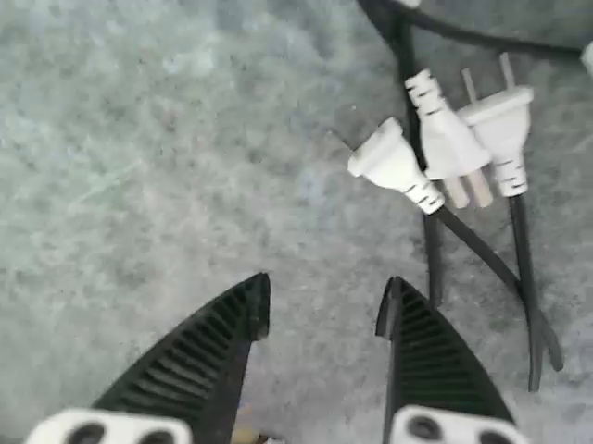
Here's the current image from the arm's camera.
In this image, the depth of pixel 13,323 is roughly 21 centimetres.
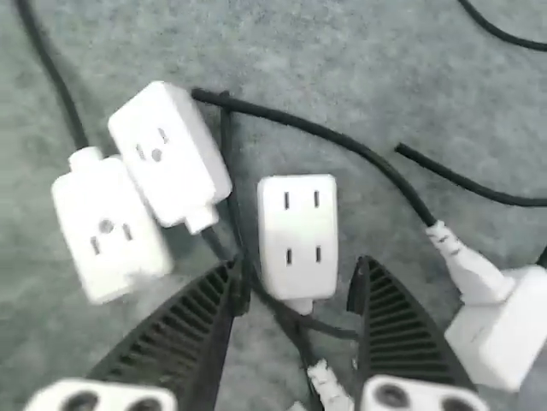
In this image, the depth of pixel 13,275 is roughly 15 centimetres.
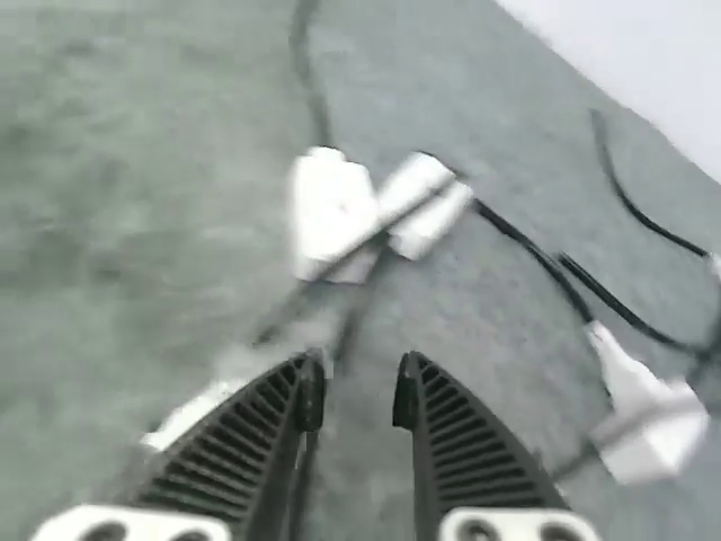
In this image, the depth of pixel 394,432 is roughly 19 centimetres.
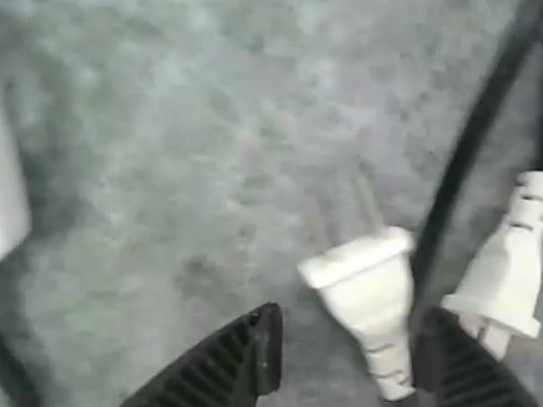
In this image, the depth of pixel 381,60 is roughly 13 centimetres.
